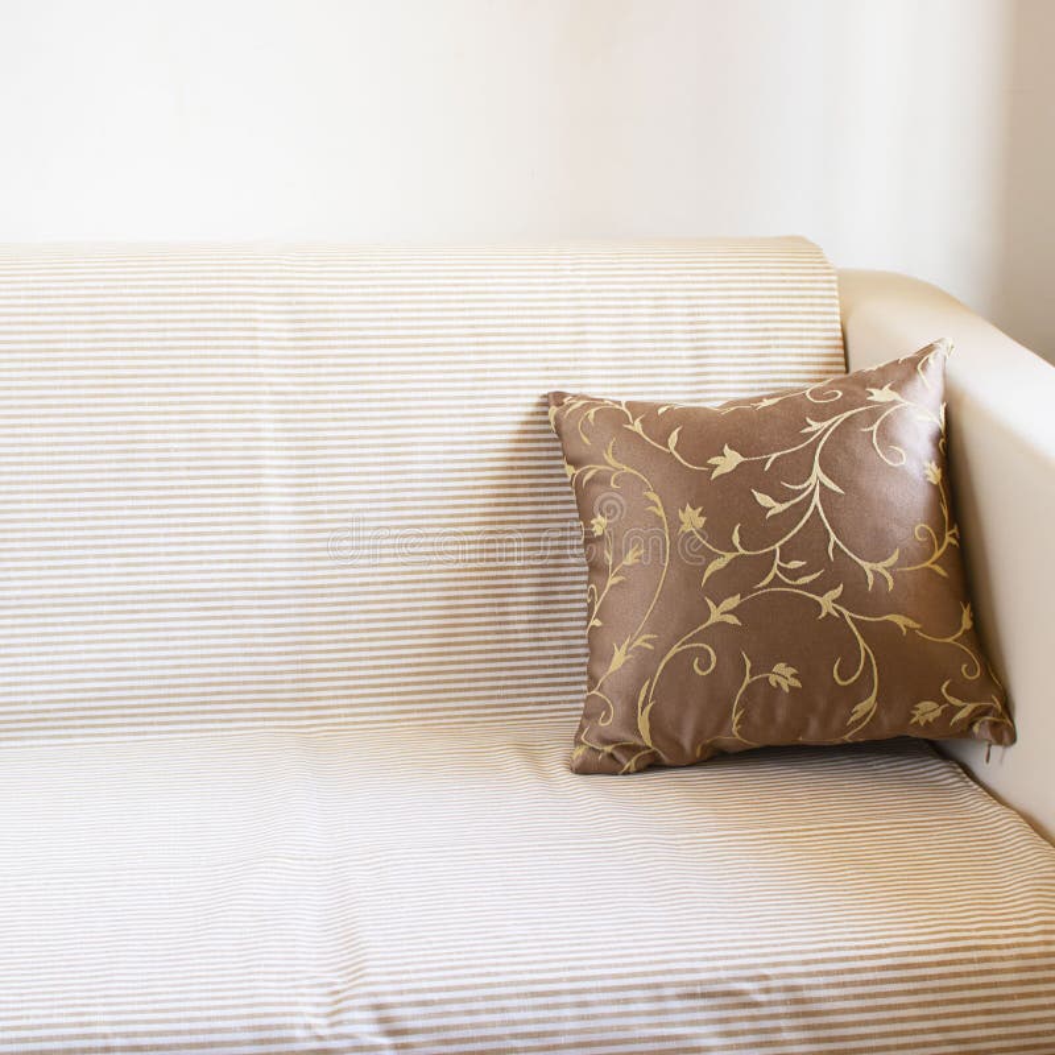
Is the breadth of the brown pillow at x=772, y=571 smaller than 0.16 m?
Nope.
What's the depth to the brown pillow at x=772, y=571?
1.88 m.
